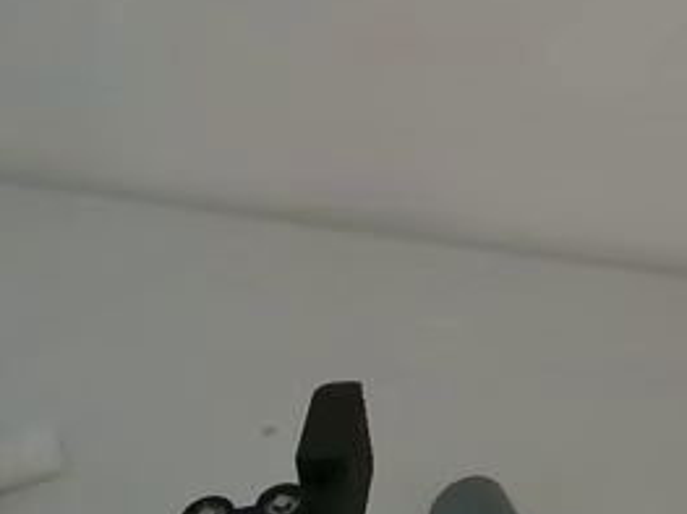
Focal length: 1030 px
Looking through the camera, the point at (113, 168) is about 61.5 centimetres away.
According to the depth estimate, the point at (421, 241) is 54.5 centimetres from the camera.
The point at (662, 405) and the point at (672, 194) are 13.2 centimetres apart.
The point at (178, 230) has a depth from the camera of 57.0 centimetres.
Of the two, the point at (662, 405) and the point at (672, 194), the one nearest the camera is the point at (662, 405).
